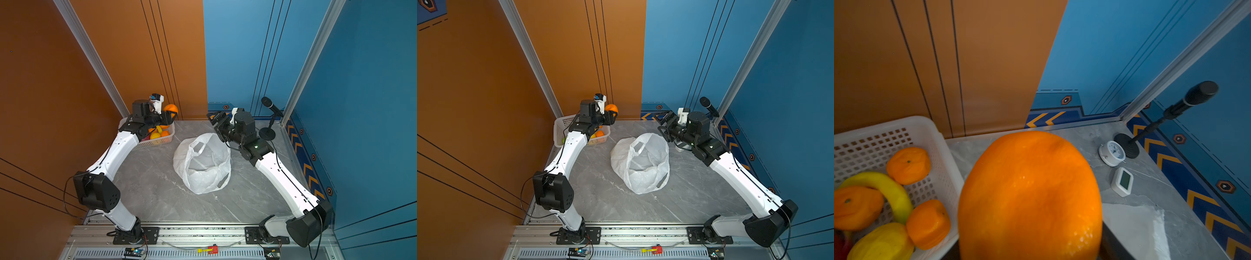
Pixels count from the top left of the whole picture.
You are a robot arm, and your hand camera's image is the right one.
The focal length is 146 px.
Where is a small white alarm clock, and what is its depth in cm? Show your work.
Location: (1112, 153)
Edges: (1102, 160), (1121, 146)
Span in the image = √((1121 - 1102)² + (160 - 146)²) = 24 px
Actual span ≈ 9.4 cm
Distance from the camera = focal length · actual span / span in the image = 146 · 9.4 / 24 = 57.2 cm
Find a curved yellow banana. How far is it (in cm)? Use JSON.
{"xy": [894, 190], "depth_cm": 29.0}
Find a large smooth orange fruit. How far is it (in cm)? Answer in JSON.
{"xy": [1030, 195], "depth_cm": 6.3}
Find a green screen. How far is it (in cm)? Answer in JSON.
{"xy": [1123, 181], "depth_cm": 49.3}
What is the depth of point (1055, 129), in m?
0.591
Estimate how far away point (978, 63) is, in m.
0.311
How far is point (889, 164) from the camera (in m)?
0.300
